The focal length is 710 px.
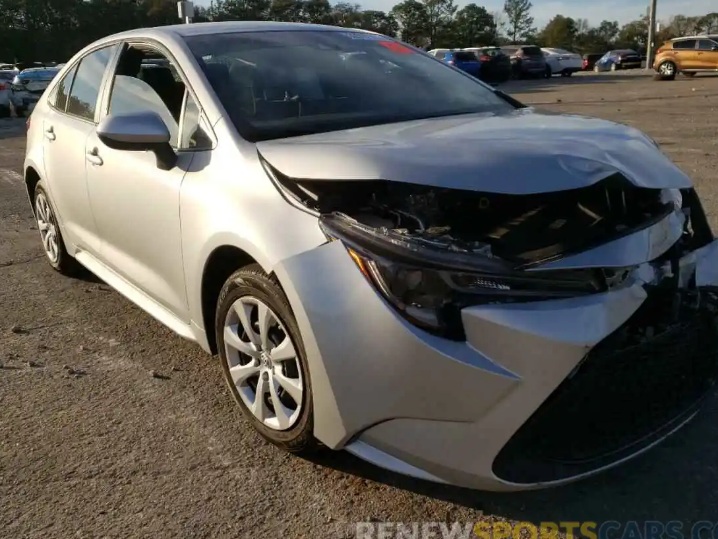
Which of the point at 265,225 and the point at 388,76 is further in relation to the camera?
the point at 388,76

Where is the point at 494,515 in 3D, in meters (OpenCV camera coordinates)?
(0.45, 0.81, 2.37)

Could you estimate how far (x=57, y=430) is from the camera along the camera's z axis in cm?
299

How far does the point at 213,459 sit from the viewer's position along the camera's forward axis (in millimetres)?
2738

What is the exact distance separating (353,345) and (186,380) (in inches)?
57.5

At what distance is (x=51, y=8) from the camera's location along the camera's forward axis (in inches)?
3049

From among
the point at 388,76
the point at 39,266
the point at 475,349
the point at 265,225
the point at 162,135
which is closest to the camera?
the point at 475,349

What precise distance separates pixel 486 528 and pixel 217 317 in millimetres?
1294

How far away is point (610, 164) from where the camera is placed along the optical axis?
2.36 meters

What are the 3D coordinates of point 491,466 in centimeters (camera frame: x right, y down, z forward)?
(39, 59, 213)

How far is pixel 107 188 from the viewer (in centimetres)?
366

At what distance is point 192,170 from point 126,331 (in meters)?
1.41

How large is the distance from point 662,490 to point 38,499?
2168 mm

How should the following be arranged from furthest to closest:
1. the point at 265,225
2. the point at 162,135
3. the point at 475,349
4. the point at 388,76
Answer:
the point at 388,76 → the point at 162,135 → the point at 265,225 → the point at 475,349

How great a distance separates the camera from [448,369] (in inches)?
81.6

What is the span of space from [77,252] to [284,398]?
241cm

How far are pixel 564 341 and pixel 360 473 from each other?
3.24ft

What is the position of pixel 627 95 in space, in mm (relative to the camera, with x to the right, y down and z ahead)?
(7581, -4898, 19992)

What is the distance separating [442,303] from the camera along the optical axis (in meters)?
2.09

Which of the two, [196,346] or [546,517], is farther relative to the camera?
[196,346]

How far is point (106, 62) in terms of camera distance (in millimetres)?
4076

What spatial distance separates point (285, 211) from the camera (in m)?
2.46

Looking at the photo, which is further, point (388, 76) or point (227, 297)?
point (388, 76)
